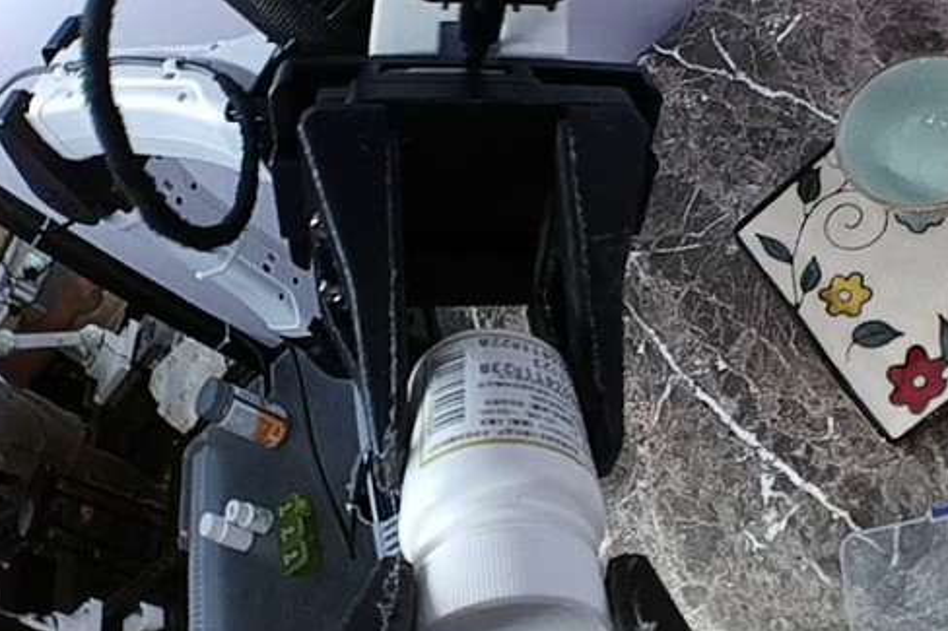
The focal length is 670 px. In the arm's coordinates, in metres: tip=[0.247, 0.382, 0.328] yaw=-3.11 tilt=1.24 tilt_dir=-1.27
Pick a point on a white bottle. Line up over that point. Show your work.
White bottle: at (504, 513)
Where the gripper would land: (512, 585)
Offset right in the image ≈ 0.007 m
Offset up in the image ≈ 0.008 m
Image right, in the arm's axes = (cos(yaw), sin(yaw)) = (cos(-3.11), sin(-3.11)) = (-1.000, -0.032)
Image up, in the arm's axes = (-sin(yaw), cos(yaw)) = (0.032, -1.000)
Move = offset right · image right + offset up · image up = 0.007 · (-1.000, -0.032) + 0.008 · (0.032, -1.000) = (-0.007, -0.008) m
Goal = tip + move = (0.247, 0.382) + (-0.007, -0.008) = (0.240, 0.374) m
Distance to move = √((-0.007)² + (-0.008)²) = 0.011 m
Lined up already (within 0.02 m)? 0.011 < 0.02, so yes
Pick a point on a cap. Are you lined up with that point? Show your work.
Cap: at (513, 624)
Where the gripper would land: (512, 585)
Offset right in the image ≈ 0.008 m
Offset up in the image ≈ -0.008 m
Image right, in the arm's axes = (cos(yaw), sin(yaw)) = (cos(-3.11), sin(-3.11)) = (-1.000, -0.032)
Image up, in the arm's axes = (-sin(yaw), cos(yaw)) = (0.032, -1.000)
Move = offset right · image right + offset up · image up = 0.008 · (-1.000, -0.032) + (-0.008) · (0.032, -1.000) = (-0.008, 0.008) m
Goal = tip + move = (0.247, 0.382) + (-0.008, 0.008) = (0.239, 0.390) m
Distance to move = √((-0.008)² + 0.008²) = 0.011 m
Lined up (within 0.02 m)? 0.011 < 0.02, so yes
